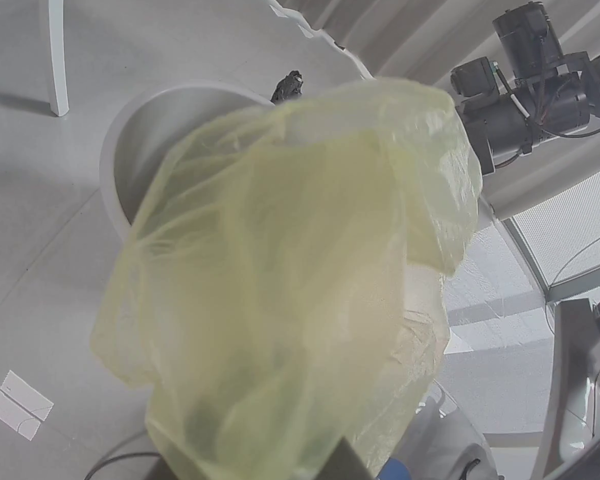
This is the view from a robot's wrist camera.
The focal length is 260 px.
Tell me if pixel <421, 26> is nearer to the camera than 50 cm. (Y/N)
N.
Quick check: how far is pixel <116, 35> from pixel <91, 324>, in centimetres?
67.2
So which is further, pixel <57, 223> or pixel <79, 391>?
pixel <57, 223>
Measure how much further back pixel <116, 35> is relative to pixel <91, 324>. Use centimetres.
14.7
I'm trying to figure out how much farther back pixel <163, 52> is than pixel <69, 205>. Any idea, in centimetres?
19.7
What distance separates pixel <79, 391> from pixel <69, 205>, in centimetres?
27.6
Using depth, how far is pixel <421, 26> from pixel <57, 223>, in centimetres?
137.9
